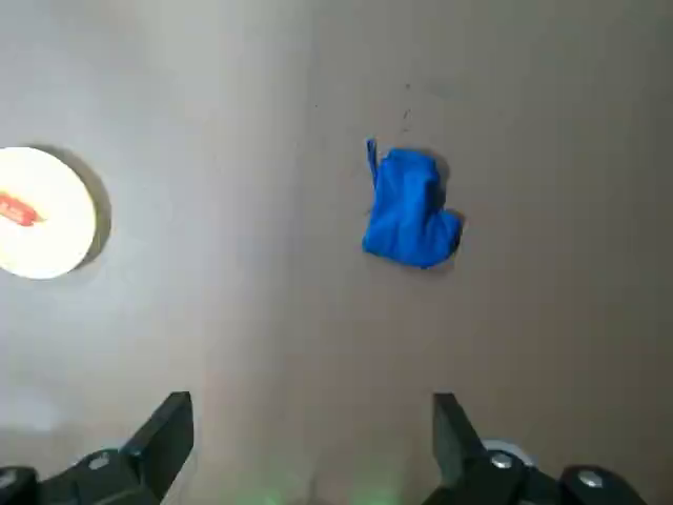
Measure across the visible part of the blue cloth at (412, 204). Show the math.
Physical size ~ 15.1 cm
Edges: (410, 264), (415, 151)
Size in the image = sqrt((415 - 410)**2 + (264 - 151)**2) = 113 px
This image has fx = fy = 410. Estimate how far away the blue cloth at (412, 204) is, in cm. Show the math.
Depth = focal length * physical size / size in the image = 410 * 15.1 / 113 = 54.8 cm
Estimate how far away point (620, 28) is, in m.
0.511
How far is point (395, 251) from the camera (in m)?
0.562
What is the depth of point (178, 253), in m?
0.591
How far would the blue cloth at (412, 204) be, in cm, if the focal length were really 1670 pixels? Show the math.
Depth = focal length * physical size / size in the image = 1670 * 15.1 / 113 = 223.2 cm
